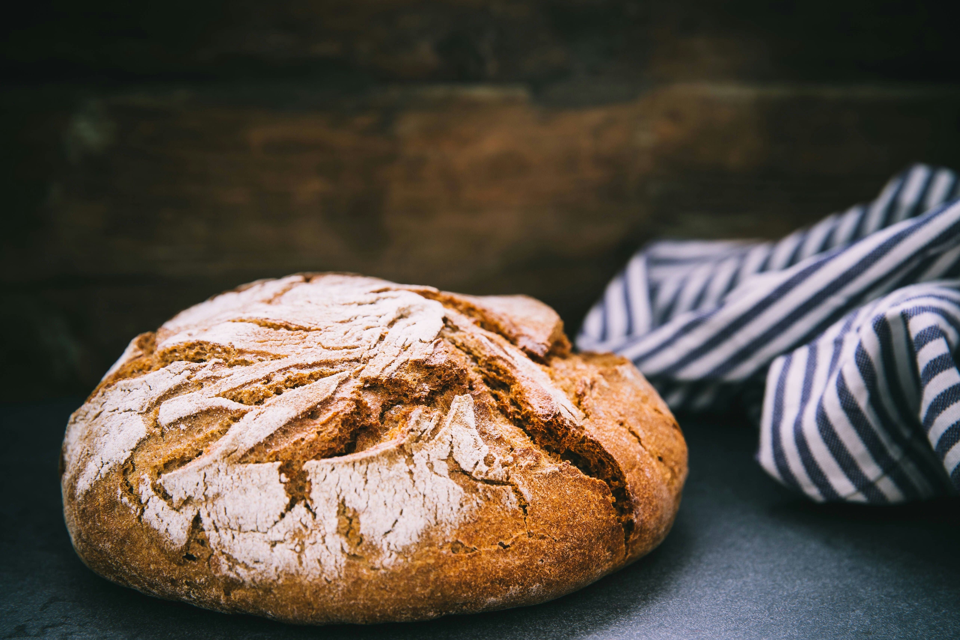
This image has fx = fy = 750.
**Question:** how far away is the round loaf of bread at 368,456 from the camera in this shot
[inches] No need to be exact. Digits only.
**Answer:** 10

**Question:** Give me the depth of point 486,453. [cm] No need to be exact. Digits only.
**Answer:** 27

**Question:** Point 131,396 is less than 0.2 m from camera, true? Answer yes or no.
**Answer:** No.

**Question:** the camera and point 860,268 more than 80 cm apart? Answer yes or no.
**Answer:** No.

